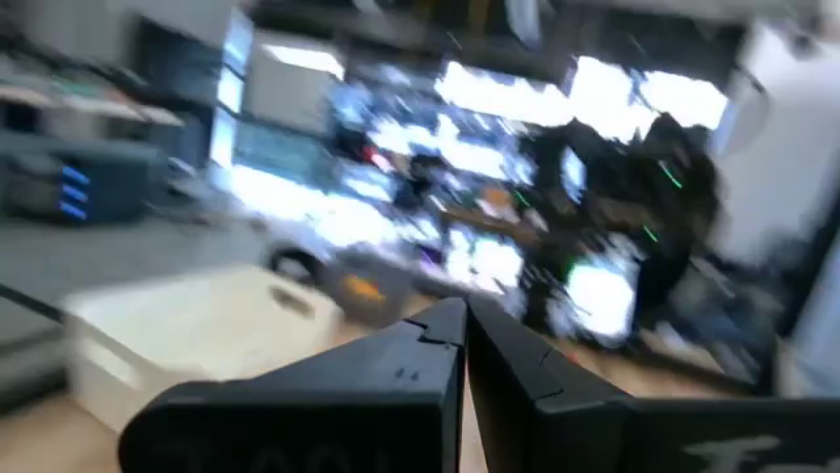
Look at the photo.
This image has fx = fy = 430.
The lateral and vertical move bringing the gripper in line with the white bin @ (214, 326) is 9.5 inches left and 7.5 inches down.
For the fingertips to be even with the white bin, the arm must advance 12.0 inches.
